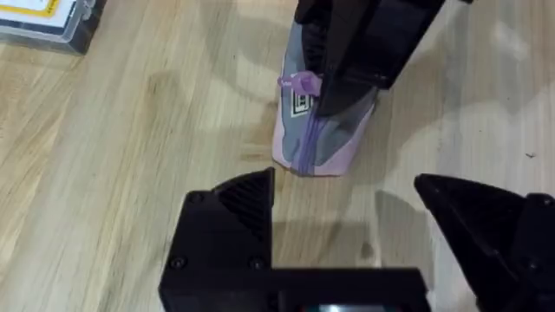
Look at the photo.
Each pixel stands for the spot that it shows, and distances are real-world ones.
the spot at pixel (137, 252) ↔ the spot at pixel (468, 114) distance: 0.337 m
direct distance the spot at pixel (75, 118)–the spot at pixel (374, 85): 0.295 m
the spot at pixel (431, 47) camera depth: 0.327 m
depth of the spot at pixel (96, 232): 0.288 m
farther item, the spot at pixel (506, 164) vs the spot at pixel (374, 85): The spot at pixel (506, 164)
